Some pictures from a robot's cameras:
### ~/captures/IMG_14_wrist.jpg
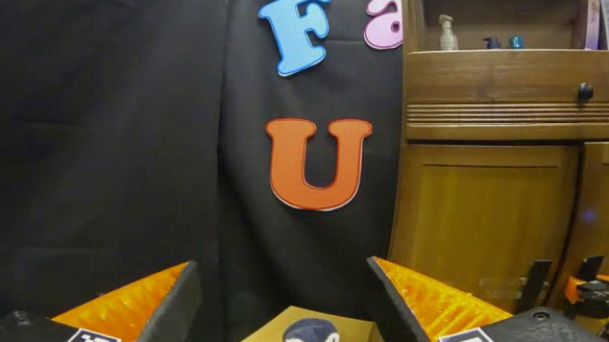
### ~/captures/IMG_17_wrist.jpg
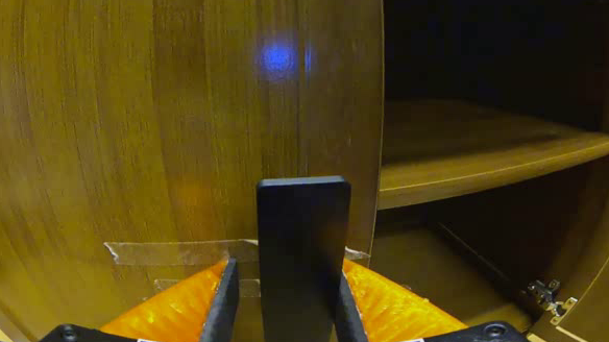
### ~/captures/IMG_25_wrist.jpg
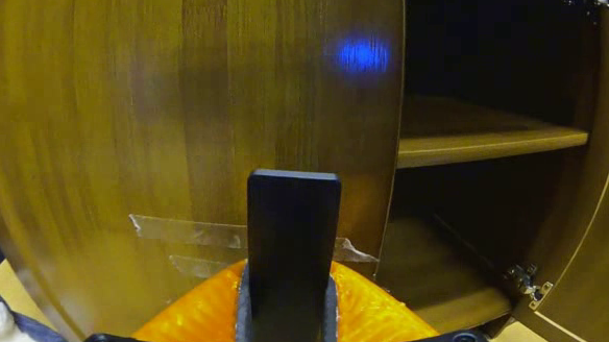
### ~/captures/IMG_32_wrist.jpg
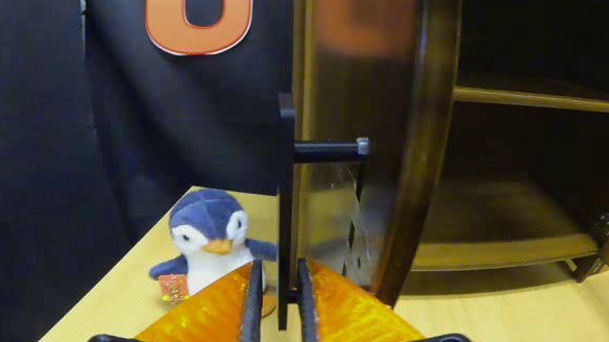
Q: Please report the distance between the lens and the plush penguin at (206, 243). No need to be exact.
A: 353 mm
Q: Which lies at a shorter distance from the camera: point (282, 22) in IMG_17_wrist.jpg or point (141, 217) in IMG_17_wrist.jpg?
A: point (282, 22) in IMG_17_wrist.jpg
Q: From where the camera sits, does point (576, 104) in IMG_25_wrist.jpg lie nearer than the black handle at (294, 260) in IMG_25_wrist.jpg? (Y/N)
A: N
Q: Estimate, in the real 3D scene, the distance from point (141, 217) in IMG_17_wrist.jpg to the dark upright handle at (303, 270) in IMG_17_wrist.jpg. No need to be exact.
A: 72 mm
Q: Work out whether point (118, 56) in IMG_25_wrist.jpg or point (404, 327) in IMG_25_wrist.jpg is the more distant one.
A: point (118, 56) in IMG_25_wrist.jpg
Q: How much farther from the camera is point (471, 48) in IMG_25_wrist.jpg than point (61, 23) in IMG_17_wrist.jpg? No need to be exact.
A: 316 mm
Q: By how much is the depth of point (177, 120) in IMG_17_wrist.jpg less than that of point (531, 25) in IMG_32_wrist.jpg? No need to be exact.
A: 341 mm
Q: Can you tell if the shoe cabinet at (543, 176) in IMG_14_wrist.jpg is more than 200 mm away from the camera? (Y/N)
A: Y
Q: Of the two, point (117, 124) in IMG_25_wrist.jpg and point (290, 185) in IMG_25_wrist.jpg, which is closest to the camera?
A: point (290, 185) in IMG_25_wrist.jpg
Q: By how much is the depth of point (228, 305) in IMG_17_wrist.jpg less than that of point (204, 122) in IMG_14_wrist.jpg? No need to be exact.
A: 755 mm
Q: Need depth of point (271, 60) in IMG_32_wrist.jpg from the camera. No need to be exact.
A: 673 mm
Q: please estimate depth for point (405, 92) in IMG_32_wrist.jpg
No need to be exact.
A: 103 mm
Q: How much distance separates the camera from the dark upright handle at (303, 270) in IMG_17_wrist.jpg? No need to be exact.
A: 114 mm
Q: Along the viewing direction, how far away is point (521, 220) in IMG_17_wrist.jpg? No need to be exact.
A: 349 mm
